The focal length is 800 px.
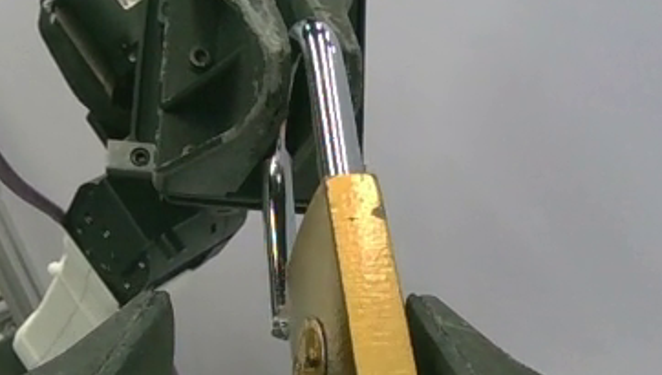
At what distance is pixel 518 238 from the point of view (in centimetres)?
72.2

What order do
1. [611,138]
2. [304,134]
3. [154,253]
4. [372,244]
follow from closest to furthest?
[372,244], [304,134], [154,253], [611,138]

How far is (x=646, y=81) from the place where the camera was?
67.2 cm

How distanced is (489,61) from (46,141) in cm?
41.1

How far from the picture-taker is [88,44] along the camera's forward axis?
32.7 cm

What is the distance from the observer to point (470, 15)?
26.72 inches

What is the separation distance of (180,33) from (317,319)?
0.126 m

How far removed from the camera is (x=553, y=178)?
70.3 centimetres

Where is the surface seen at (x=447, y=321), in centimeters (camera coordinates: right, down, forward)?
(1.8, 2.1, 12.5)

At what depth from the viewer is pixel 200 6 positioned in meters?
0.233

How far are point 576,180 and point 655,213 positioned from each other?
0.073m

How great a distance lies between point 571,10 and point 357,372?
2.007 ft

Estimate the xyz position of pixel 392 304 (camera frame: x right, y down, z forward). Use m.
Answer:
(0.009, 0.018, 0.121)

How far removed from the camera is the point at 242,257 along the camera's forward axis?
757 millimetres

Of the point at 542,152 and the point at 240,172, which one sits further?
the point at 542,152

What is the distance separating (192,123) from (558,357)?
23.84 inches

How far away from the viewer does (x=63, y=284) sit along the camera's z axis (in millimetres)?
459

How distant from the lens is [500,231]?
72.2 cm

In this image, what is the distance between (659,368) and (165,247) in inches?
21.43

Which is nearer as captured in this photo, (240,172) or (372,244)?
(372,244)

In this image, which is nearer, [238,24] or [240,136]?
[240,136]

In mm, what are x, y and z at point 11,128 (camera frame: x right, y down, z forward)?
(-303, -55, 743)

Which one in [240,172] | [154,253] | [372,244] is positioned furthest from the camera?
[154,253]
